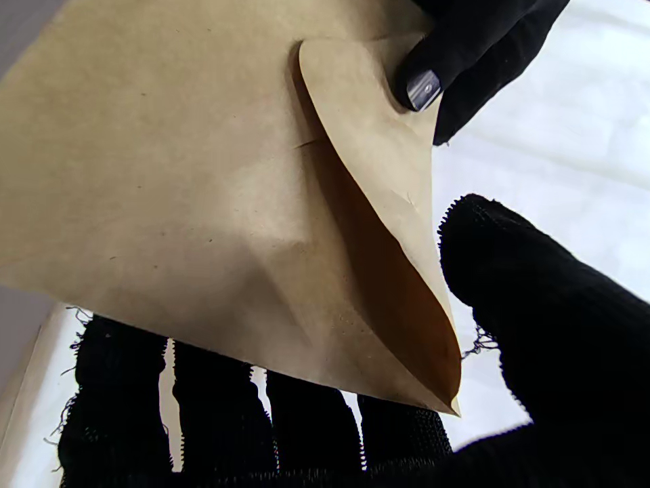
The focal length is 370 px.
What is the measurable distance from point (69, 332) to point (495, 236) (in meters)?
0.514

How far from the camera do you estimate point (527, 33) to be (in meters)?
0.169

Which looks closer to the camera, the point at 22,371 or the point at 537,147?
the point at 22,371

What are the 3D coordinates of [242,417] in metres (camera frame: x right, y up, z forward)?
(-0.022, -0.045, 0.096)

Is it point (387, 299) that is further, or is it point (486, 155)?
point (486, 155)

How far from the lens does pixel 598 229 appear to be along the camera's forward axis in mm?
585

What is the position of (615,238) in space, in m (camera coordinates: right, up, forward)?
(0.453, 0.009, 0.585)

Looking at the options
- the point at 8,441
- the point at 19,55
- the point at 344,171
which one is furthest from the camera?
the point at 8,441

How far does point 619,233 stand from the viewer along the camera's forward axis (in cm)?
58.9

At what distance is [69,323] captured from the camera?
0.440 m

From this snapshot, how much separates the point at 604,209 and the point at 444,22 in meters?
0.593

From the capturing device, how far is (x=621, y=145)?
651mm

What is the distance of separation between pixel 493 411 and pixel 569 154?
431 millimetres

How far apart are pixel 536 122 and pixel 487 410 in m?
0.469

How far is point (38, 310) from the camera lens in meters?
0.398

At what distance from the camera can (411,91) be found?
0.533 ft

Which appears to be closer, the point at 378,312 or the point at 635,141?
the point at 378,312

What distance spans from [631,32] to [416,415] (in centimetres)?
100.3

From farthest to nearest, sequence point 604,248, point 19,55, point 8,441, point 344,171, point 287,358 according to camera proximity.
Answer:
point 604,248 > point 8,441 > point 19,55 > point 344,171 > point 287,358

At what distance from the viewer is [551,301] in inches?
2.44

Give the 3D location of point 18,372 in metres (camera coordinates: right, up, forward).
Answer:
(-0.345, -0.145, 0.403)

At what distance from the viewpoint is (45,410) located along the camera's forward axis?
0.412 m

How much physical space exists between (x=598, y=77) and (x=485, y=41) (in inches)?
28.90
